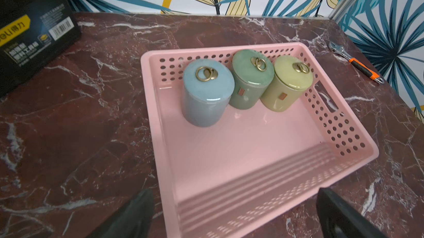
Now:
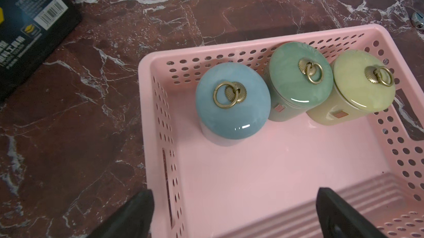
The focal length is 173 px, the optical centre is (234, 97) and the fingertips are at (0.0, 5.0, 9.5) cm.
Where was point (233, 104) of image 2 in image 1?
[209, 79]
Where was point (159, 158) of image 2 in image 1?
[160, 127]
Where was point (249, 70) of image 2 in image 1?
[219, 63]
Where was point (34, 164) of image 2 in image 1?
[33, 145]
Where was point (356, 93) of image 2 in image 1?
[289, 79]
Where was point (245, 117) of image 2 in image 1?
[218, 88]
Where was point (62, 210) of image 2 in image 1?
[60, 181]
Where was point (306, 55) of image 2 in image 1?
[255, 55]
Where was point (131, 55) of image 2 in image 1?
[123, 63]
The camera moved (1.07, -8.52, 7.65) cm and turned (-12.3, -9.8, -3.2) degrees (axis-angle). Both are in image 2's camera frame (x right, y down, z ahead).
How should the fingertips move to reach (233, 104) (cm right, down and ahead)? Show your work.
In image 1: (209, 79)
Lens distortion: small
Corrected for the turn = (209, 79) rotated by (12.3, 9.8, 3.2) degrees = (241, 40)
Parallax in y = 40 - 104 = -64 px
Pixels from centre = 40 - 97 = -57 px
Depth = (focal length · move down - pixels from centre · move ahead) / parallax = (173 · (-8.52) - (-57) · 7.65) / (-64) = (-1473.96 - (-436.05)) / (-64) = -1037.91 / (-64) = 16.2 cm
Right of the camera = (x - centre x) · depth / focal length = (233 - 234) · 16.2 / 173 = -0.1 cm
Down from the camera = (y - centre y) · depth / focal length = (104 - 97) · 16.2 / 173 = 0.7 cm
From the fingertips = (right, down, depth) - fingertips = (-0.1, 0.7, 16.2) - (0.0, 5.0, 9.5) = (-0.1, -4.3, 6.7) cm
Is that point where the fingertips would close? no
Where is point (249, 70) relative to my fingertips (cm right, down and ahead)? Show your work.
In image 1: (219, 63)
Lens distortion: small
Corrected for the turn = (219, 63) rotated by (12.3, 9.8, 3.2) degrees = (252, 22)
Parallax in y = 22 - 70 = -48 px
Pixels from centre = 22 - 97 = -75 px
Depth = (focal length · move down - pixels from centre · move ahead) / parallax = (173 · (-8.52) - (-75) · 7.65) / (-48) = (-1473.96 - (-573.75)) / (-48) = -900.21 / (-48) = 18.8 cm
Right of the camera = (x - centre x) · depth / focal length = (249 - 234) · 18.8 / 173 = 1.6 cm
Down from the camera = (y - centre y) · depth / focal length = (70 - 97) · 18.8 / 173 = -2.9 cm
From the fingertips = (right, down, depth) - fingertips = (1.6, -2.9, 18.8) - (0.0, 5.0, 9.5) = (1.6, -7.9, 9.3) cm
Is that point where the fingertips would close? no
